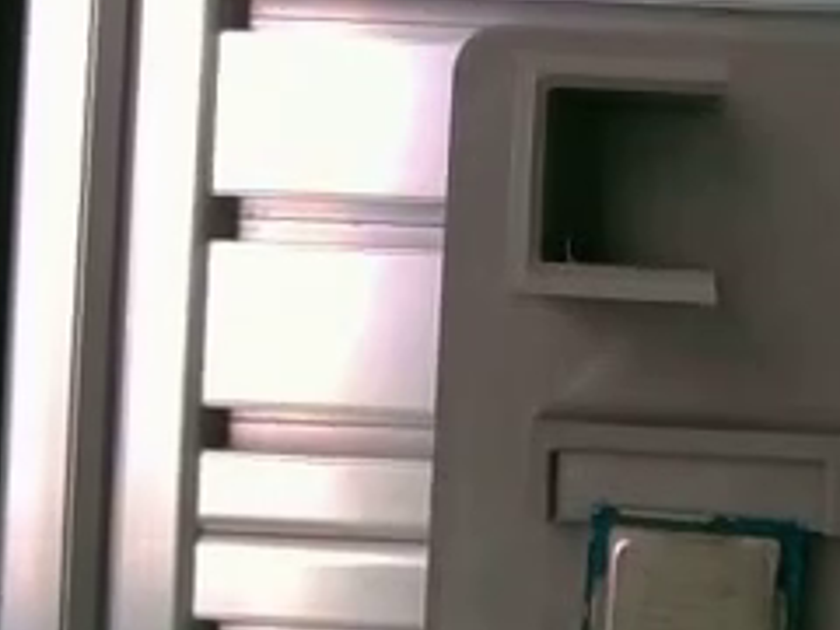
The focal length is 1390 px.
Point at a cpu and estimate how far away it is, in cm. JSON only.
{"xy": [691, 621], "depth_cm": 23.9}
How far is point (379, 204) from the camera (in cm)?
26.4
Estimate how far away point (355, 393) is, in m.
0.26
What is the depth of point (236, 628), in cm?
26.1
